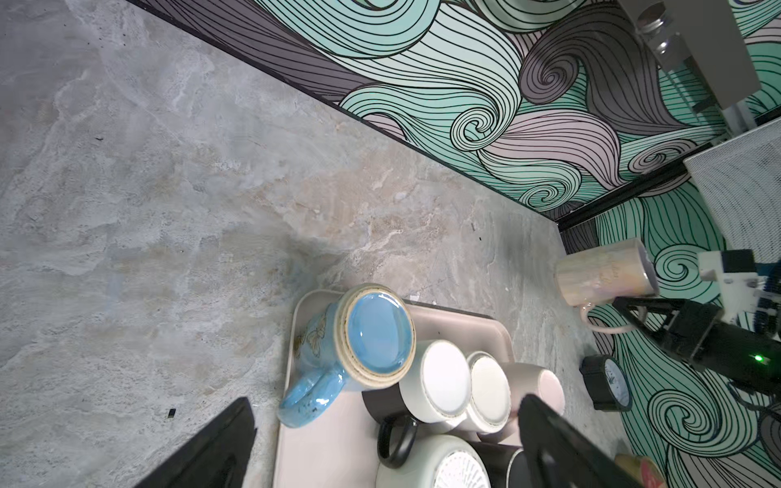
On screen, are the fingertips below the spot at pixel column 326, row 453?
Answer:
Nope
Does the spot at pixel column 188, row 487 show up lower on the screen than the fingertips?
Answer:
Yep
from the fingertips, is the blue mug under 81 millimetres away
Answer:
Nope
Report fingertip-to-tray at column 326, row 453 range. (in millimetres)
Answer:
About 242 millimetres
